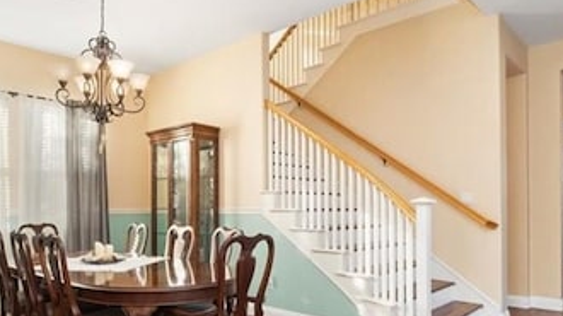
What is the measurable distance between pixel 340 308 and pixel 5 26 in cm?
414

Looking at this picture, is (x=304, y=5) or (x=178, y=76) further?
(x=178, y=76)

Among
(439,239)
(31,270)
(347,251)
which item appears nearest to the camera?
(31,270)

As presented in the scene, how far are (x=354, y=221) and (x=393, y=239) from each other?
2.72 feet

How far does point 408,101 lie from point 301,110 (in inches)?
54.6

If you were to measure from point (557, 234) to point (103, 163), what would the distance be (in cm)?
515

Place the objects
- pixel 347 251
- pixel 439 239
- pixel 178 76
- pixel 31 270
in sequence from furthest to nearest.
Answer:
pixel 178 76, pixel 439 239, pixel 347 251, pixel 31 270

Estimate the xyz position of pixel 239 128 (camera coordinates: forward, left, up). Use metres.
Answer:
(5.22, 0.47, 0.30)

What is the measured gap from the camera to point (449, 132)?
498cm

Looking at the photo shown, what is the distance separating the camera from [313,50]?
6317 millimetres

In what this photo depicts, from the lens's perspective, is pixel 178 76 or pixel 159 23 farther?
pixel 178 76

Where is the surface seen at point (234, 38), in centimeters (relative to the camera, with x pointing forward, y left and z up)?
(521, 51, 125)

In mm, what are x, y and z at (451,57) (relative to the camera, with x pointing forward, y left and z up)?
(4996, -1696, 982)

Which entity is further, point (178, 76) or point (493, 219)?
point (178, 76)

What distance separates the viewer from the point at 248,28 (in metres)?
4.93

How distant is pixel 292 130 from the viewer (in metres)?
4.80

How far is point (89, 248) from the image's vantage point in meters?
5.29

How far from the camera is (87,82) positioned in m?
3.58

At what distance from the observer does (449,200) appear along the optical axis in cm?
488

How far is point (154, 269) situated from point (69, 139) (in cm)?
279

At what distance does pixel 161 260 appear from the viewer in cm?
359

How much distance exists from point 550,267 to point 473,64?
7.79ft

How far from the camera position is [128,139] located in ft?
20.0
